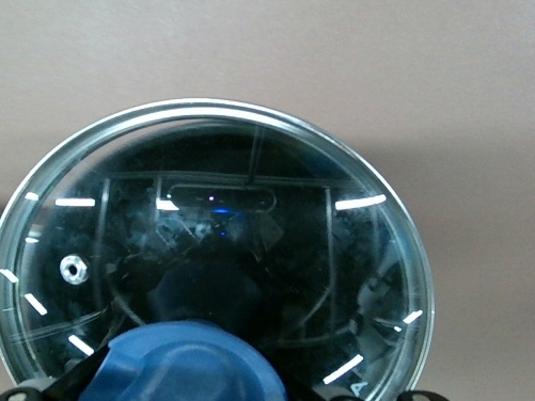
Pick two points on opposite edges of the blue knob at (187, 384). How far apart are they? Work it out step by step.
True size ≈ 5.6 cm
Edge pixels: (88, 384), (283, 384)
Apparent size = 283 − 88 = 195 px
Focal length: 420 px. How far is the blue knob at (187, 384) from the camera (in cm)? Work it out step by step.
Distance = focal length × true size ÷ apparent size = 420 × 5.6 ÷ 195 = 12.1 cm
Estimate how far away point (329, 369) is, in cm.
16.6
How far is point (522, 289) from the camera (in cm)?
27.0
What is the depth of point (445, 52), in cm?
23.2
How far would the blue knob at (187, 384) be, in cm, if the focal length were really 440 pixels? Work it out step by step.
Distance = focal length × true size ÷ apparent size = 440 × 5.6 ÷ 195 = 12.6 cm
